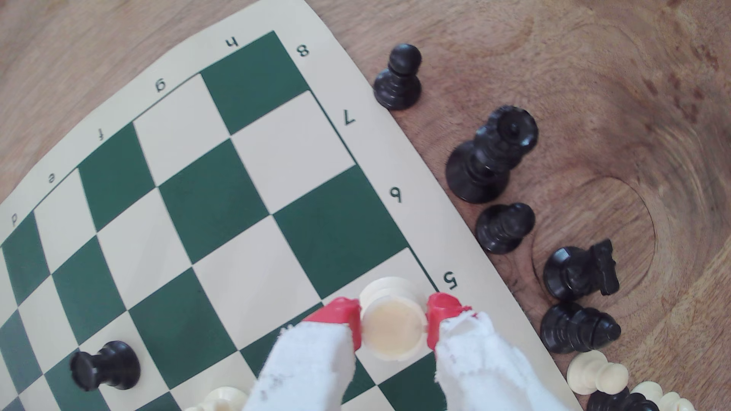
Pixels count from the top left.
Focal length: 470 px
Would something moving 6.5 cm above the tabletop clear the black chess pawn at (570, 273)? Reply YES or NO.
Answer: YES
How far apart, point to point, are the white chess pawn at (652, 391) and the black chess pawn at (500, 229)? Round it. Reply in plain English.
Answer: The distance is about 10 cm.
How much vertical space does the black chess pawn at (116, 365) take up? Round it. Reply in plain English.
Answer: It's 4 cm tall.
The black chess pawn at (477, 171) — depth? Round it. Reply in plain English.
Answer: It's about 16 cm away.
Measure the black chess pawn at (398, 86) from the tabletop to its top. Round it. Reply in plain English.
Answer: It stands 3 cm high.
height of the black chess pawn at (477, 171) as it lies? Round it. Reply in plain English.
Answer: It's 5 cm tall.
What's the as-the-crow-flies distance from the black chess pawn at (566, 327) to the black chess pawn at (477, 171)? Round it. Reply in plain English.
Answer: About 7 cm apart.
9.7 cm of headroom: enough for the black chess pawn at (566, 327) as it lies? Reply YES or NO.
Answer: YES
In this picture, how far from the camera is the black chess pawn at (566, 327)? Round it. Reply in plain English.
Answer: Around 15 cm.
